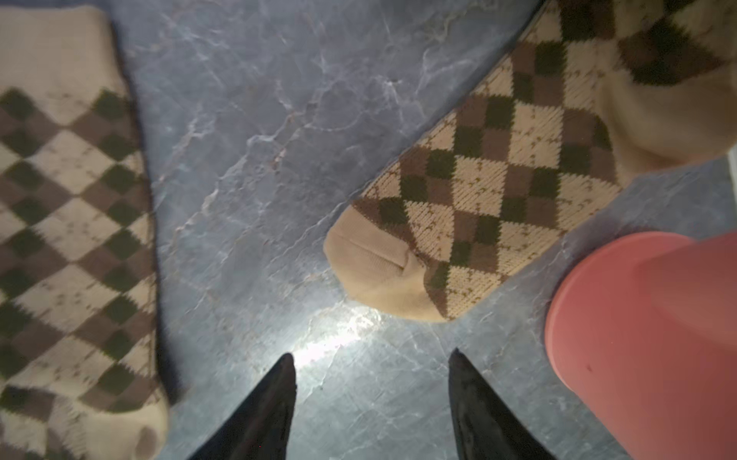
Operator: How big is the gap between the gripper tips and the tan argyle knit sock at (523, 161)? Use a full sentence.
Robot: The distance from the fingertips to the tan argyle knit sock at (523, 161) is 0.104m.
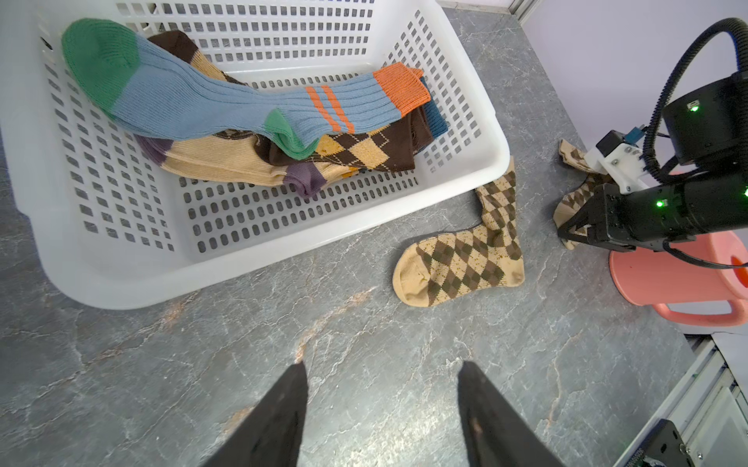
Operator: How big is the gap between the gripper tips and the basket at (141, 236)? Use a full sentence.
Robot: The distance from the fingertips to the basket at (141, 236) is 0.204m.
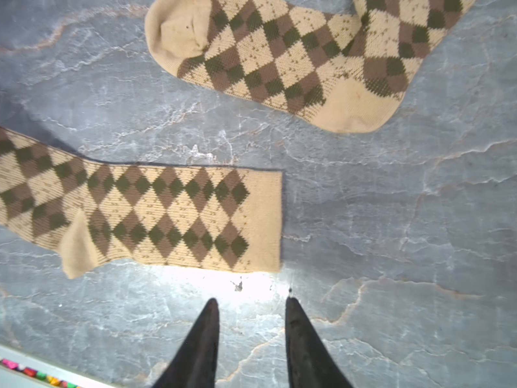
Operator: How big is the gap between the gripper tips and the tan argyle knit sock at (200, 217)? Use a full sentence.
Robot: The distance from the fingertips to the tan argyle knit sock at (200, 217) is 0.094m.
